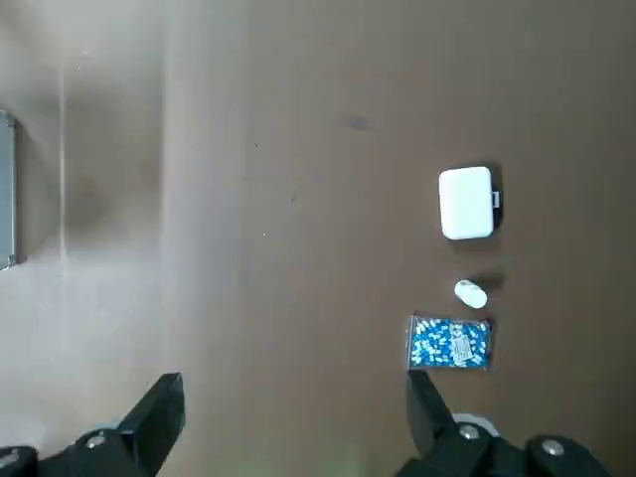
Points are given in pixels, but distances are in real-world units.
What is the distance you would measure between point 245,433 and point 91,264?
1.287 feet

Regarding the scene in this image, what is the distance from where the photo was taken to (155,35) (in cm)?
58.7

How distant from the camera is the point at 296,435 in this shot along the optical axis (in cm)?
67.5

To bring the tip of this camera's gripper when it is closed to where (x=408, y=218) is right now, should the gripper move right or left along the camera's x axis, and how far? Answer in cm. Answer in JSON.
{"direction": "right", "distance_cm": 15.4}

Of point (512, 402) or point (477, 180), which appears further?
point (512, 402)

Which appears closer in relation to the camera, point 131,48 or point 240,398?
point 131,48

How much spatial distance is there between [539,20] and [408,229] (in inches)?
14.70

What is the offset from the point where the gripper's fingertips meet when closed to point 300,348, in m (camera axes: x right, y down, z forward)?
(-0.023, 0.129, 0.498)

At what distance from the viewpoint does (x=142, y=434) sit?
10.8 centimetres

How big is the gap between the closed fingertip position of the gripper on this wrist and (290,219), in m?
0.479

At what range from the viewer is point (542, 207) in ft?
2.036

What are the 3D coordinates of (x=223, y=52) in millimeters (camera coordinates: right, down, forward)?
(-148, -290, 590)

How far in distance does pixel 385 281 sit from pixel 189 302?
329 mm

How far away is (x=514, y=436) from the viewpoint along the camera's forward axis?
674 mm

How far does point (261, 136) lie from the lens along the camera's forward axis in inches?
23.89

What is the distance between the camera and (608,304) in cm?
64.2

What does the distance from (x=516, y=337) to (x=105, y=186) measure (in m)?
0.726

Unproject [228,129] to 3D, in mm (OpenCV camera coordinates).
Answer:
(-144, -174, 606)

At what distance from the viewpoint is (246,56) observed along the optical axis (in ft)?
1.938

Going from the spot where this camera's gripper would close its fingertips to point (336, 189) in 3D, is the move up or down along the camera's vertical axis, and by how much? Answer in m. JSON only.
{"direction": "up", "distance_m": 0.136}

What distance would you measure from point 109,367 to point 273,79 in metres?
0.555

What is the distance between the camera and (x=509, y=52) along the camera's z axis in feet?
1.935

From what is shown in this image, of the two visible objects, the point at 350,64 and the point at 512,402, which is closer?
the point at 350,64

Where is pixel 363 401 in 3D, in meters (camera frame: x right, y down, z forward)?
(0.076, 0.281, 0.666)

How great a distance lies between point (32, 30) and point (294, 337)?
63.1 cm
